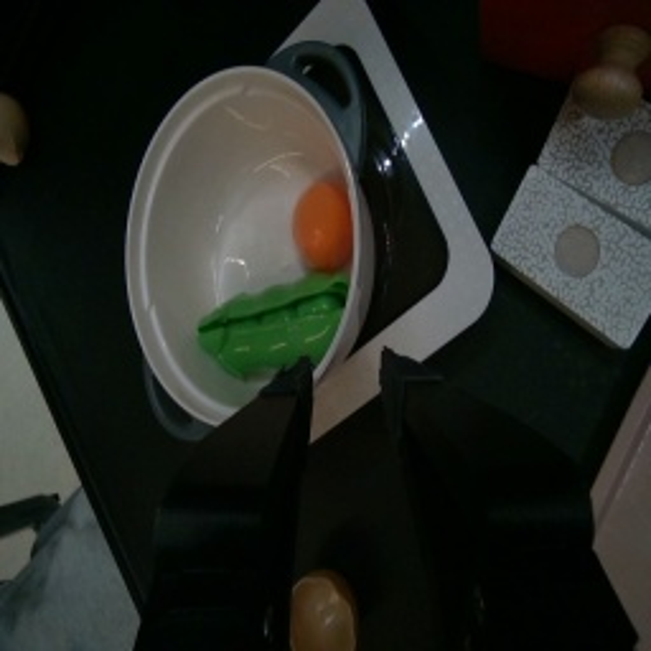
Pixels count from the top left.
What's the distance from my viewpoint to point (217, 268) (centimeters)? 26.2 centimeters
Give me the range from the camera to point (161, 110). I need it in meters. 0.294 meters
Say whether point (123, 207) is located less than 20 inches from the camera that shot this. yes
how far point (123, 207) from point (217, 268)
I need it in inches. 4.2 inches
